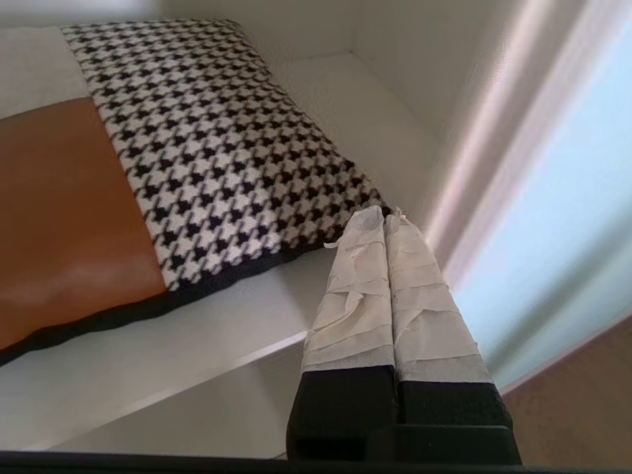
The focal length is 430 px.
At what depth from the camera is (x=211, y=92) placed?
1.487 feet

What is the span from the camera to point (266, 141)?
1.393ft

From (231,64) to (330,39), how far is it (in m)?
0.275

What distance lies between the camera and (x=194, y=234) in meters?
0.381

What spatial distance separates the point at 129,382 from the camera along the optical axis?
15.81 inches

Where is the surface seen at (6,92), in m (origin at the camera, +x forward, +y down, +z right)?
(0.449, -0.146, -0.312)

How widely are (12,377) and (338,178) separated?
13.52 inches

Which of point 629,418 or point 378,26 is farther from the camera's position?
point 629,418

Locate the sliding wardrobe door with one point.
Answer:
(607,164)

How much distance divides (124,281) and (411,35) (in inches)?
18.10

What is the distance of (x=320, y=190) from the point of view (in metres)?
0.421

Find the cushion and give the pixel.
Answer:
[114, 178]

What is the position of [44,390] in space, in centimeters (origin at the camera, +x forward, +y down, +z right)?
(38.5, 13.5, -23.8)

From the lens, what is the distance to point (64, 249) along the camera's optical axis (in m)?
0.360

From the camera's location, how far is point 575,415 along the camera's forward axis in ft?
3.395

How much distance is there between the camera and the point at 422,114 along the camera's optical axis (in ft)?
1.971

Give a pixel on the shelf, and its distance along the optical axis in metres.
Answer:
[193, 355], 0.426 metres

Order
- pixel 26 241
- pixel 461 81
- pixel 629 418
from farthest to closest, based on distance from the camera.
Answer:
pixel 629 418, pixel 461 81, pixel 26 241

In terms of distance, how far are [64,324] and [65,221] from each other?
0.085 metres

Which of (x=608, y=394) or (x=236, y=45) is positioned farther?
(x=608, y=394)
